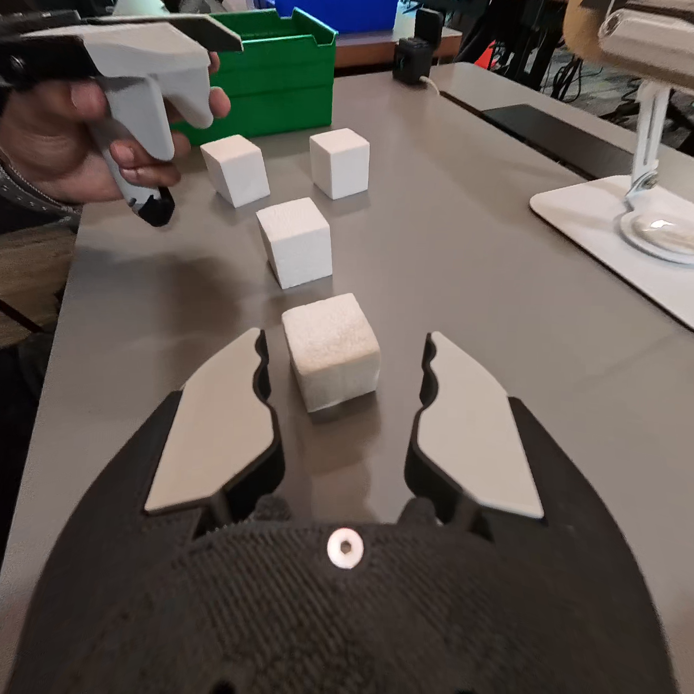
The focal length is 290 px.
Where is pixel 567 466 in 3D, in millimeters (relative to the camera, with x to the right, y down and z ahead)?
(53, 29, 69)

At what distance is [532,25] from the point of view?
1.465 meters

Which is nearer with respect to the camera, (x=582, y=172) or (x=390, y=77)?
(x=582, y=172)

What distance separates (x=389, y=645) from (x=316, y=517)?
0.429ft

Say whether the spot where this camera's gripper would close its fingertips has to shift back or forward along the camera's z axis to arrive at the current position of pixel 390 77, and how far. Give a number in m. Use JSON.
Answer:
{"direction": "forward", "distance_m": 0.460}

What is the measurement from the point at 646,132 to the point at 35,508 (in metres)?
0.539

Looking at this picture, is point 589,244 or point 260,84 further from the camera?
point 260,84

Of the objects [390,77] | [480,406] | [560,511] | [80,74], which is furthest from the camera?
[390,77]

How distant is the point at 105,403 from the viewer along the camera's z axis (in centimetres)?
19.7

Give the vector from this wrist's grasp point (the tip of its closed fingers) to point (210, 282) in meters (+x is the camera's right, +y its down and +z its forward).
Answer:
(-0.123, -0.051, 0.117)

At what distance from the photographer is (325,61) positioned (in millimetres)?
395

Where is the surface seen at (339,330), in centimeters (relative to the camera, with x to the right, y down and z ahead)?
(-0.4, -1.0, 16.9)

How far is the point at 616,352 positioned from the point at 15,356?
541mm

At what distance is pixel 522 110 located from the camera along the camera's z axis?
1.624ft

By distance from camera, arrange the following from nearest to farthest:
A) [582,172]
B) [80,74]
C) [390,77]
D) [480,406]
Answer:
1. [480,406]
2. [80,74]
3. [582,172]
4. [390,77]

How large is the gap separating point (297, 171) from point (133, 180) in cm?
21.2

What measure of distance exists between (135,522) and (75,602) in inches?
0.49

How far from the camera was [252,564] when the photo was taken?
0.158 ft

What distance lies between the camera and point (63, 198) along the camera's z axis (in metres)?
0.236

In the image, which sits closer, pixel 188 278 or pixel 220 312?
pixel 220 312

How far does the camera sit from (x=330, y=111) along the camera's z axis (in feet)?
1.472

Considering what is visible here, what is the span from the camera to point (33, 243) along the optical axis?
1.456m

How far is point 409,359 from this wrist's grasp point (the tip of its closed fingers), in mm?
86

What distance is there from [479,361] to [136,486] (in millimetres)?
209

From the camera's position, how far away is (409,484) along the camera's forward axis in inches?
3.12

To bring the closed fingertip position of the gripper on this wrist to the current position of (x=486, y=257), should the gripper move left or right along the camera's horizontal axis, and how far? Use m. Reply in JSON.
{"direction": "right", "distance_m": 0.135}

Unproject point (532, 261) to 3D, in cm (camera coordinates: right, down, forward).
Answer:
(17.6, -8.1, 27.6)
